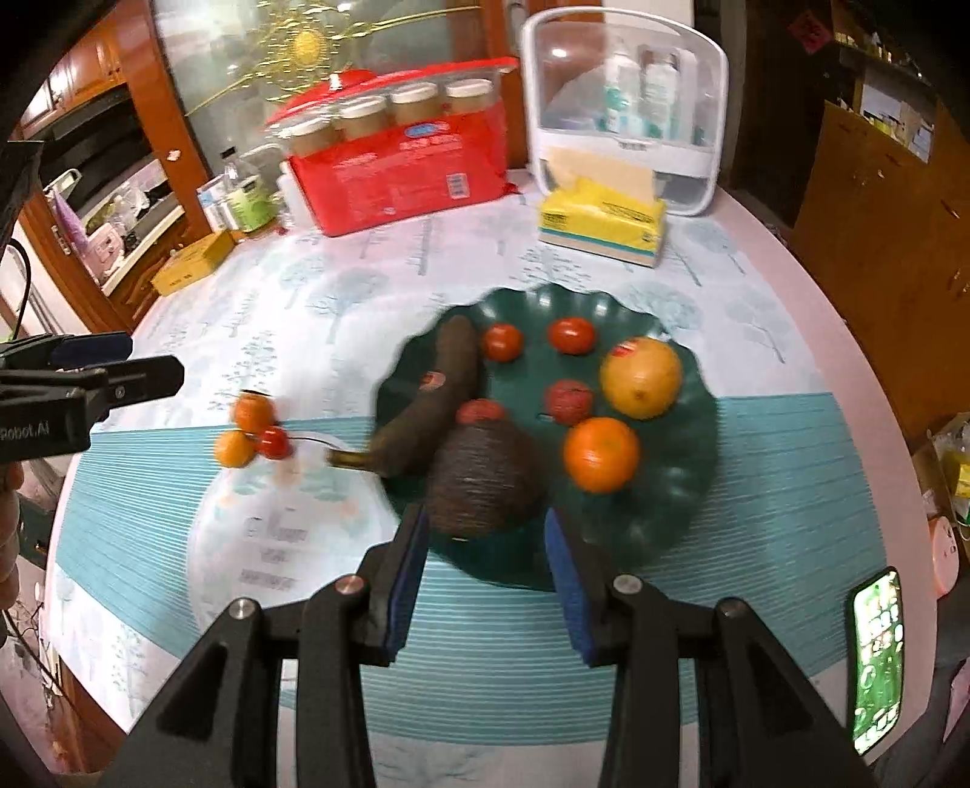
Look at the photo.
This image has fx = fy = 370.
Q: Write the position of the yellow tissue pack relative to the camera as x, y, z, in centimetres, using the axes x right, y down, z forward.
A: 10.4, -20.6, 33.2
